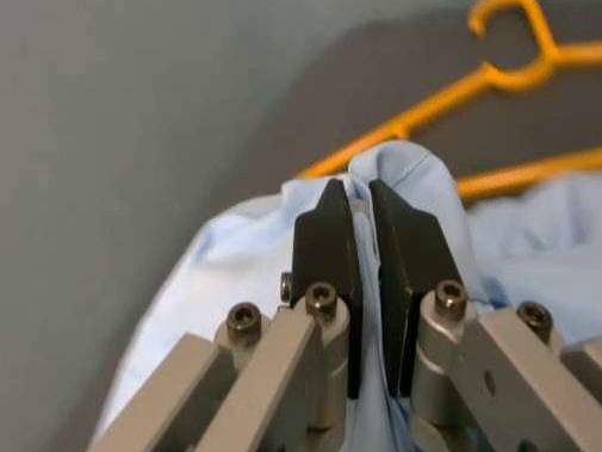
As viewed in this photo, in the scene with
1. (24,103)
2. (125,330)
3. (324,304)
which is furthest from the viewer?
(125,330)

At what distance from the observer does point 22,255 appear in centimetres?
38.4

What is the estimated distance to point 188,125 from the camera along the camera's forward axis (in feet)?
1.541

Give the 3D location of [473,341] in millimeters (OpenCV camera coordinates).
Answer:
(36, 18, 80)

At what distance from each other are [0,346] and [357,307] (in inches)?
16.59

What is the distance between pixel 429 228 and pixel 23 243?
40.8 cm

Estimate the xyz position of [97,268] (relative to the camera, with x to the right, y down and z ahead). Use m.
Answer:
(-0.219, 0.034, 0.428)

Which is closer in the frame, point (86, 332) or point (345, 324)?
point (345, 324)

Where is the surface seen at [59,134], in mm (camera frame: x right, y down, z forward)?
(-237, -68, 388)

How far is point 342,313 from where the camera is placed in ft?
0.304

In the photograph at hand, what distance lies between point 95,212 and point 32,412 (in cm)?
16.2

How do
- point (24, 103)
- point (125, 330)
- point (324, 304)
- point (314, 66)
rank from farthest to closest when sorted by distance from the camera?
1. point (314, 66)
2. point (125, 330)
3. point (24, 103)
4. point (324, 304)

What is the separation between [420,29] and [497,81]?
15.6cm

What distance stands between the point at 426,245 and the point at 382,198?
2.4 centimetres

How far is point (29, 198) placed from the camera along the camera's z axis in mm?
381

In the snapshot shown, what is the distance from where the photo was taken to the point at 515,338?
7.3 cm

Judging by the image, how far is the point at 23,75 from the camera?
36.5 cm

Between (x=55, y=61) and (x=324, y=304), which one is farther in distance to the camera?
(x=55, y=61)

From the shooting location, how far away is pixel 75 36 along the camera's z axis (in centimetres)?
38.5

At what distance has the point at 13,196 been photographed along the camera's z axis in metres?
0.373

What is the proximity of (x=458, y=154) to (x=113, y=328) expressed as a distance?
1.290ft

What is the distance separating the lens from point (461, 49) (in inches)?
17.26

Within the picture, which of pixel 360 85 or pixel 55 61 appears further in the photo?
pixel 360 85
